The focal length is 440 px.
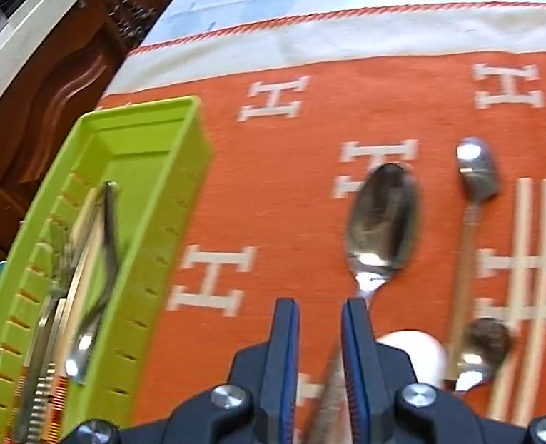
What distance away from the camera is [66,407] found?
24.1 cm

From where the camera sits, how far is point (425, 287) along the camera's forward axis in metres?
0.213

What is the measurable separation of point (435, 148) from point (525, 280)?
101 millimetres

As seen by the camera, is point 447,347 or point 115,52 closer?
point 447,347

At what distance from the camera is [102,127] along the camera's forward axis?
330 mm

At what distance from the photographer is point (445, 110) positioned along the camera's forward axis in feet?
0.876

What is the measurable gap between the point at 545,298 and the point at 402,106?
160 mm

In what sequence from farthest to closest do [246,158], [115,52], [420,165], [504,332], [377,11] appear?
[115,52]
[377,11]
[246,158]
[420,165]
[504,332]

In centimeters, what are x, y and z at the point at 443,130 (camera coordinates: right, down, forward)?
(10.8, -5.8, 25.9)

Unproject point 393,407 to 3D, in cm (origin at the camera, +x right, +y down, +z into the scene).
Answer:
(2.3, 3.7, 7.8)

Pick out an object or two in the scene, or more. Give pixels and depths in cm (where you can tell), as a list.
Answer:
- lime green utensil tray [165,163]
- slim long spoon [474,205]: 22.0 cm
- white ceramic spoon [417,352]
- big steel spoon [381,223]: 21.7 cm

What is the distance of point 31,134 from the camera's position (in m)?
0.475

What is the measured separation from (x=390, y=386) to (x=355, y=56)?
29.2 centimetres

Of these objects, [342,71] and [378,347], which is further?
[342,71]

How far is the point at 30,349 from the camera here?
0.268m

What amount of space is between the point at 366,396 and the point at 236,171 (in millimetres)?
231

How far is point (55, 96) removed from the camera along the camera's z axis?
50.7cm

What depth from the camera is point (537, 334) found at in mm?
175
